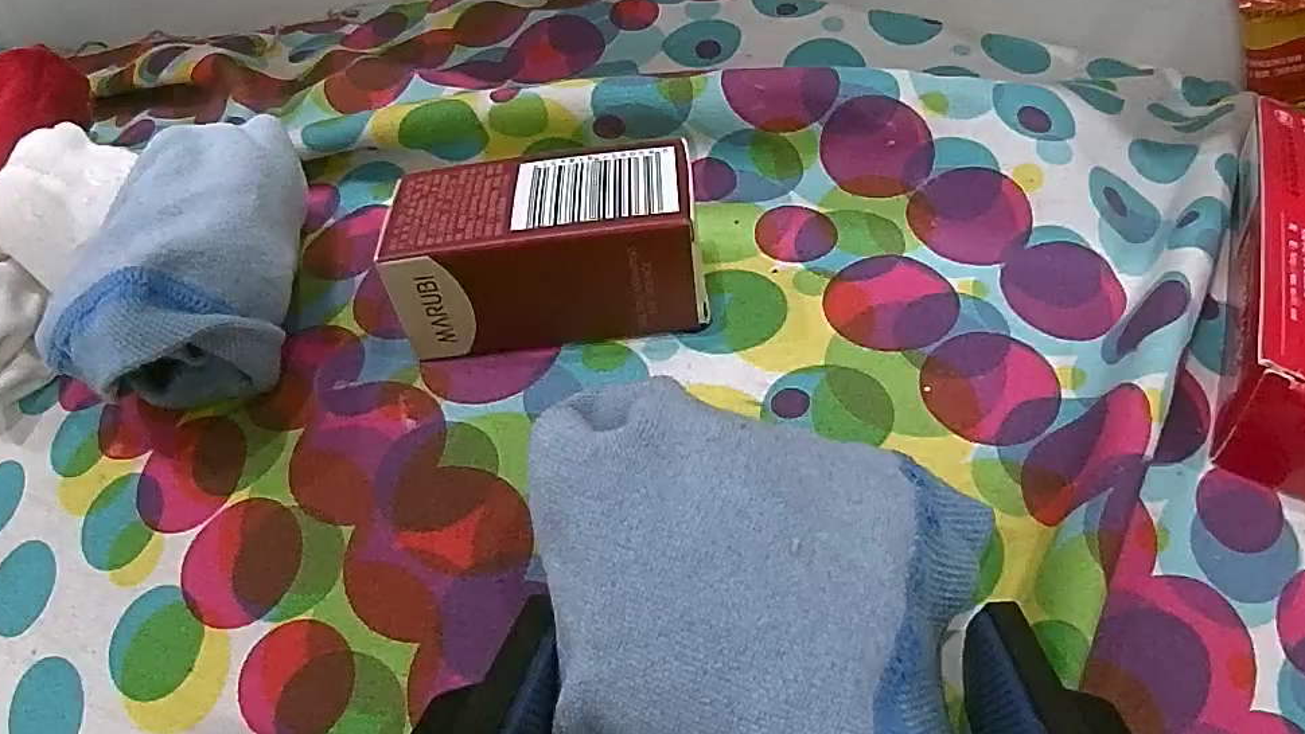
Input: When passing the rolled blue sock @ 184,264 over to the light blue sock @ 736,613, does the object travel rightward in the photo?
Output: Yes.
Input: If y counts upward from the bottom of the image, does max(y of the light blue sock @ 736,613, y of the rolled blue sock @ 184,264) equal the y of the light blue sock @ 736,613?
Output: No.
Input: Numbering the items starting from the image's right edge, which gets number 1, the light blue sock @ 736,613 or the rolled blue sock @ 184,264?
Output: The light blue sock.
